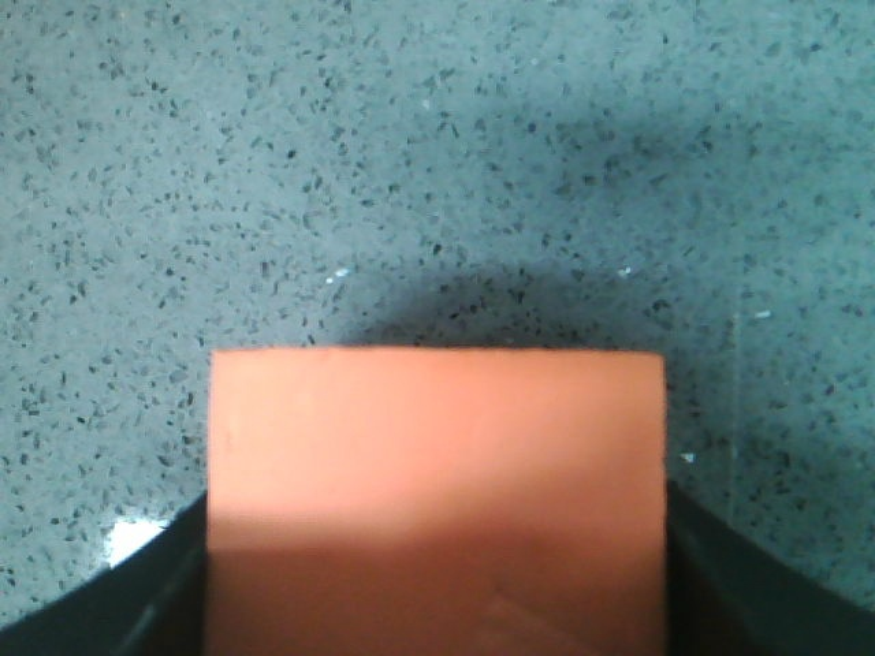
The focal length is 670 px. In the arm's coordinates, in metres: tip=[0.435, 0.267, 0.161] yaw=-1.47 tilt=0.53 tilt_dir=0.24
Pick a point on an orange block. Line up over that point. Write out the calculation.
Orange block: at (414, 502)
Spot straight below the gripper: (450, 496)
Gap right in the image: about -0.001 m
Gap up in the image: about 0.003 m
Image right, in the arm's axes = (cos(yaw), sin(yaw)) = (cos(-1.47), sin(-1.47)) = (0.101, -0.995)
Image up, in the arm's axes = (-sin(yaw), cos(yaw)) = (0.995, 0.101)
Move = gap right * image right + gap up * image up = -0.001 * (0.101, -0.995) + 0.003 * (0.995, 0.101) = (0.003, 0.001) m
Target = tip + move = (0.435, 0.267) + (0.003, 0.001) = (0.438, 0.268) m
Length of the move = sqrt(0.003^2 + 0.001^2) = 0.003 m
Lined up before the move (within 0.02 m)? 0.003 < 0.02, so yes
